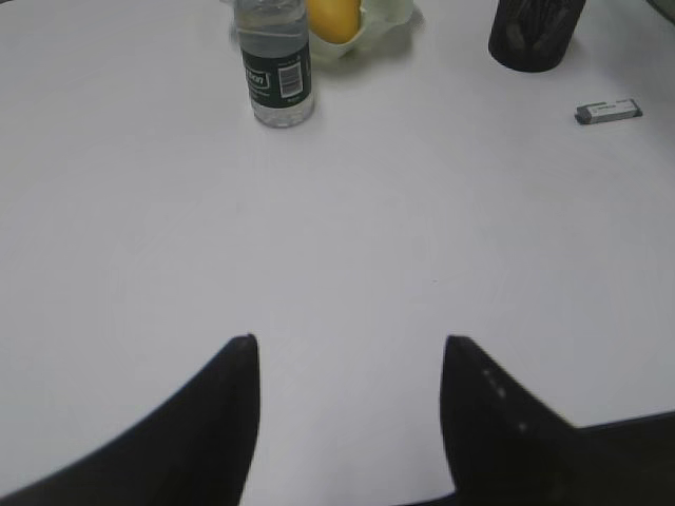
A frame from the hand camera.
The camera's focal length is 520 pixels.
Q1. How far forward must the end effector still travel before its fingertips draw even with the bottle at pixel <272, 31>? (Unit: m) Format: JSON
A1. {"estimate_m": 0.322}

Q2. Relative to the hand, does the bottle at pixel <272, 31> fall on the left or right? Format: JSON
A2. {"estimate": "left"}

